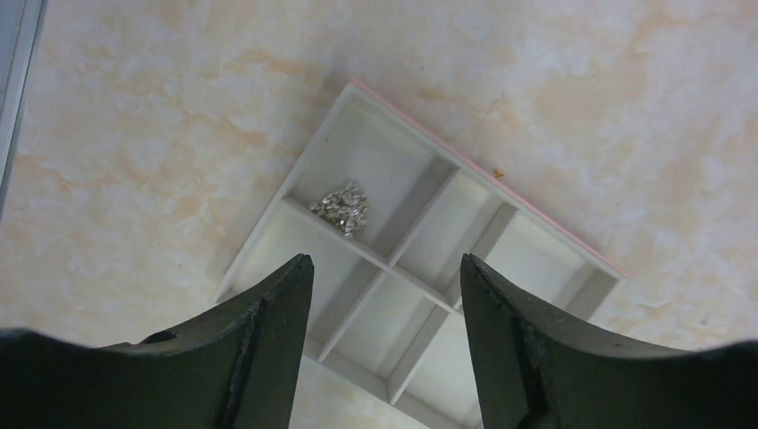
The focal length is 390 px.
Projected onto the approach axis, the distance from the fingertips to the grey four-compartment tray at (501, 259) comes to 7.1 centimetres.
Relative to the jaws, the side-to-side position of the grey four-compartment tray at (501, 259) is 8.2 centimetres right.
